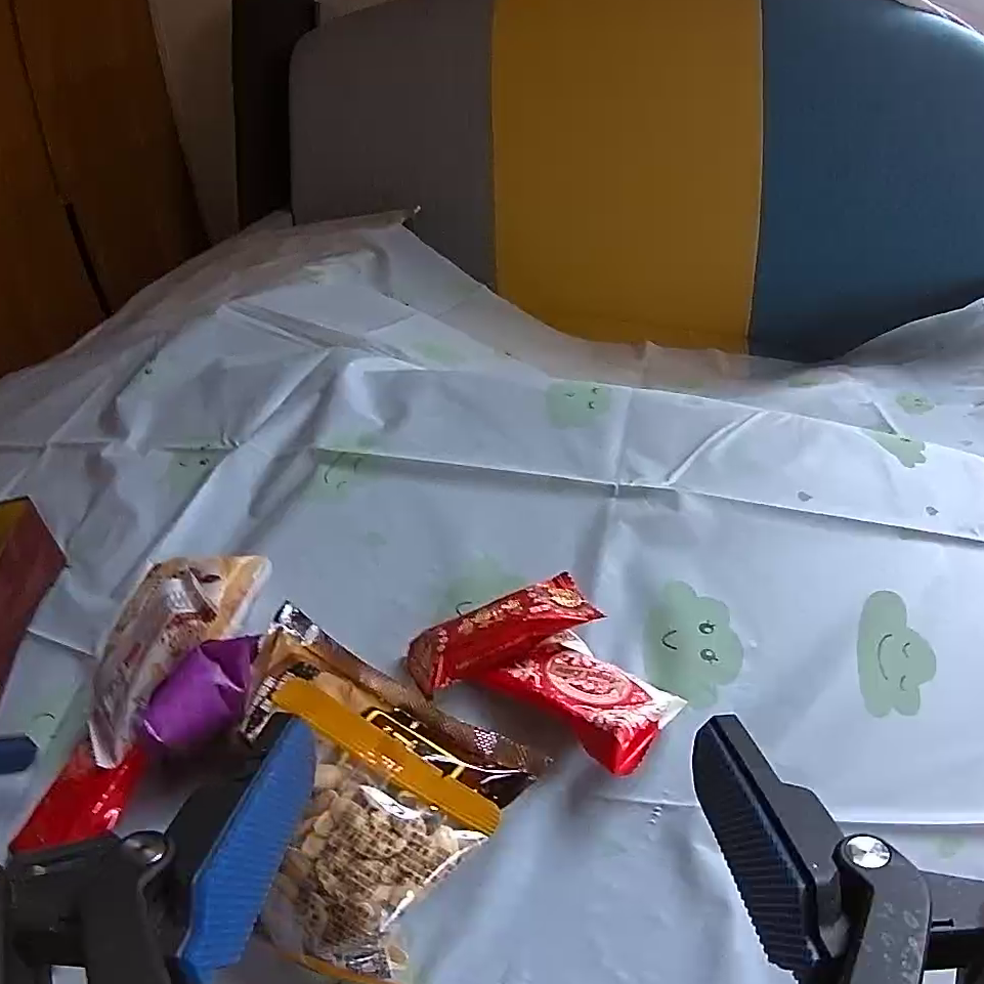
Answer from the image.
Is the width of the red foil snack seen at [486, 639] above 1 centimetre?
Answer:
yes
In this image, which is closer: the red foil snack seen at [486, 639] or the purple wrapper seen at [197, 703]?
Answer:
the purple wrapper
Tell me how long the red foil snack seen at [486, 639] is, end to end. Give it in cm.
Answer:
about 8.0 centimetres
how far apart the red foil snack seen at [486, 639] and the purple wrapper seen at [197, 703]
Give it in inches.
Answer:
about 4.5 inches
